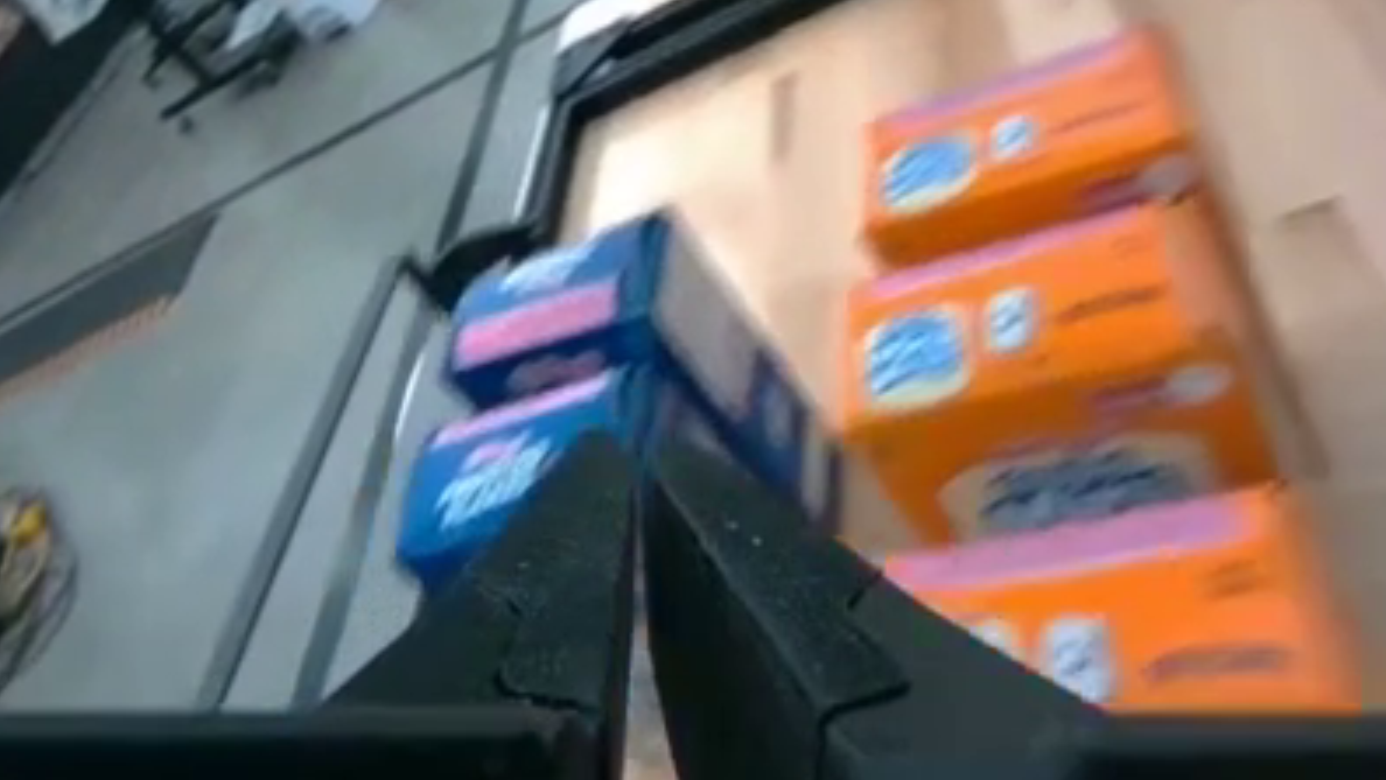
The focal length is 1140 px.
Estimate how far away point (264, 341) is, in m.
2.92
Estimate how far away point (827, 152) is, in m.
0.58
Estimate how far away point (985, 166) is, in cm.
25.3
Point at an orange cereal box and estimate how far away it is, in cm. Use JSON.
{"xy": [1048, 362], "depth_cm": 20.6}
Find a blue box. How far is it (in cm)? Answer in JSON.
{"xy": [610, 302], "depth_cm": 30.5}
